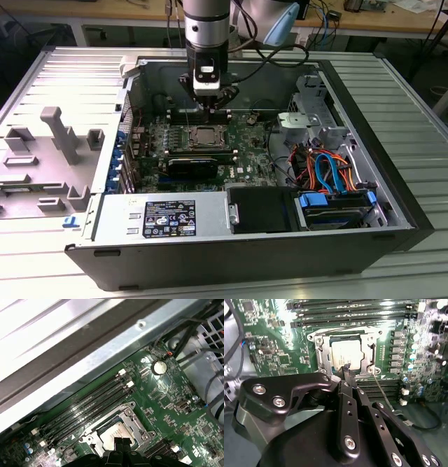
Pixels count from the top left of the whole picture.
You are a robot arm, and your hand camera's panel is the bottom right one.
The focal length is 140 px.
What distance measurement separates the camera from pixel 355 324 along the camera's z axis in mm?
179

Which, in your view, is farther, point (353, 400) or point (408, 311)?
point (408, 311)

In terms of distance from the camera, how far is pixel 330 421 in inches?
3.25

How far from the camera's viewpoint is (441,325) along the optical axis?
168mm

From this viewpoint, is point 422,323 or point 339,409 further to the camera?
point 422,323

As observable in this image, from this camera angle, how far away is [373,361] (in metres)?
0.20

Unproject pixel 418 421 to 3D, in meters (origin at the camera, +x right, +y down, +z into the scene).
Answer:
(0.123, 0.057, 0.202)

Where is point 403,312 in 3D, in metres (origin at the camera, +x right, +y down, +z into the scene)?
(0.083, -0.085, 0.168)

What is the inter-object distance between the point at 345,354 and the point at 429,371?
130 millimetres

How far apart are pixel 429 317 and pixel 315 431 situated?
0.20m

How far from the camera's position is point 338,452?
0.06m

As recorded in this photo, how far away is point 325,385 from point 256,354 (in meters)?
0.15

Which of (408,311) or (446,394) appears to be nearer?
(408,311)

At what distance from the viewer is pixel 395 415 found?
21.4 centimetres

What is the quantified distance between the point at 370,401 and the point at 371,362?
0.07m

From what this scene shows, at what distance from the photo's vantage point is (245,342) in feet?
0.59

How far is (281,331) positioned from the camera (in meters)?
0.19
